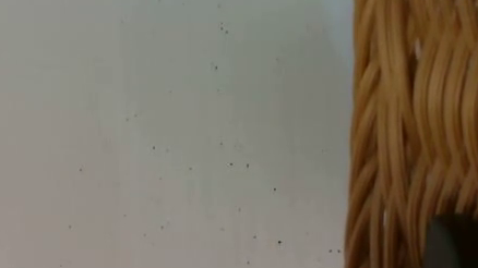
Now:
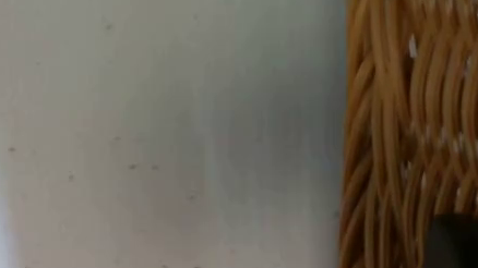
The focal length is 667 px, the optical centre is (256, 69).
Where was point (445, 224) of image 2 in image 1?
on the gripper
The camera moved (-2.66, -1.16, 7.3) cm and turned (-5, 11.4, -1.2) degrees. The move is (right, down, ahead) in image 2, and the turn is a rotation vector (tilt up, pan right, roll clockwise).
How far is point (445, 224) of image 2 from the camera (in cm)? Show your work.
In image 1: it moves with the camera, so can't triangulate
Estimated depth ~ 11.0 cm
